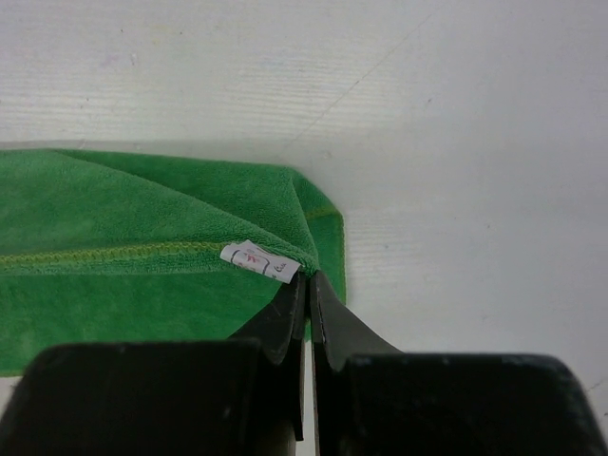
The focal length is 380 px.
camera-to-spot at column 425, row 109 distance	244 mm
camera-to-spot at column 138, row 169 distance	238 mm
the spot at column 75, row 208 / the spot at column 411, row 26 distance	232 mm
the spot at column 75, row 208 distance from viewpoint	218 mm
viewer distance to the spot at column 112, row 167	236 mm
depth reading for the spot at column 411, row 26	231 mm
